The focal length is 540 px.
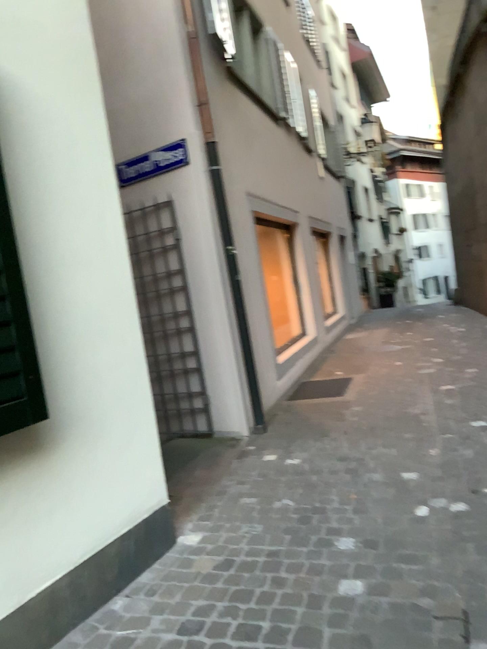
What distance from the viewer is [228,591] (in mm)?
2373

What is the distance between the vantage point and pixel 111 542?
2.45m

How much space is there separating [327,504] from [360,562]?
0.63 m

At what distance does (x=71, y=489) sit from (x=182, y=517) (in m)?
1.04

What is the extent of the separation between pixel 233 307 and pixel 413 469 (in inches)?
76.9

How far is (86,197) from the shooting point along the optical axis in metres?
2.56

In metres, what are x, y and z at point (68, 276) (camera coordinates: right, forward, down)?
(-0.77, 2.40, -0.18)

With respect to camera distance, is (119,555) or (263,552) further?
(263,552)

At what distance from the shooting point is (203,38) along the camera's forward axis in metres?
4.56

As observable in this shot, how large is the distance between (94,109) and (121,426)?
1.54 metres

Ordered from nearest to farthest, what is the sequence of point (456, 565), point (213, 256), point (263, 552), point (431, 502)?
point (456, 565) < point (263, 552) < point (431, 502) < point (213, 256)

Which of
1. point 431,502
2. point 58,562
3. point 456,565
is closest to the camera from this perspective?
point 58,562

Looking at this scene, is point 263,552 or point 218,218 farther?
point 218,218

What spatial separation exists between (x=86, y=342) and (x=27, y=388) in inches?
18.2

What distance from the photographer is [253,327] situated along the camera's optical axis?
4812 millimetres

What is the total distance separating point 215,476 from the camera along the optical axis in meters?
3.81

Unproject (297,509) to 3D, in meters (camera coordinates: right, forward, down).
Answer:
(0.31, 3.08, 1.09)

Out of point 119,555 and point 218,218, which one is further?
point 218,218

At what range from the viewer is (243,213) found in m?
4.77

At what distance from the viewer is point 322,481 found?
11.3 feet

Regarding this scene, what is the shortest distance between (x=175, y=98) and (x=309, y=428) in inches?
120

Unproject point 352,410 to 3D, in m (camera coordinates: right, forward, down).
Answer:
(1.00, 4.91, 0.84)

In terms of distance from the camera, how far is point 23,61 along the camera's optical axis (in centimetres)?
229
